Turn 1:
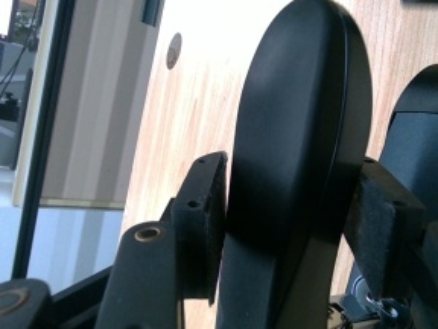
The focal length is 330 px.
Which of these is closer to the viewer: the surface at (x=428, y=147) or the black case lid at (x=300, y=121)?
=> The black case lid at (x=300, y=121)
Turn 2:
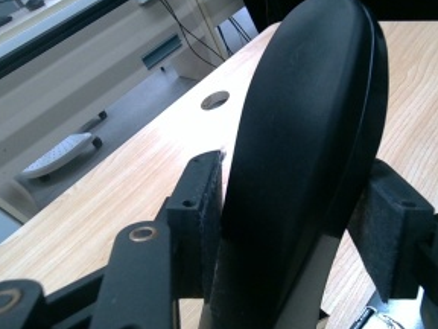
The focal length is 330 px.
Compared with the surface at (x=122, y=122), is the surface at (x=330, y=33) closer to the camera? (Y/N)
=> Y
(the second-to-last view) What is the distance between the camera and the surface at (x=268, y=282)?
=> 72 mm
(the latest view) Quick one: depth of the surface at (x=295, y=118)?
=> 75 mm
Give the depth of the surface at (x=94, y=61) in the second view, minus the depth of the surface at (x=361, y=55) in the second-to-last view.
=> 1327 mm
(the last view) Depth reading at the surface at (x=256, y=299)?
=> 81 mm
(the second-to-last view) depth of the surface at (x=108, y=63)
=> 1386 mm
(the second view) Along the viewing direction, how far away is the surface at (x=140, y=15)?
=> 1415 mm
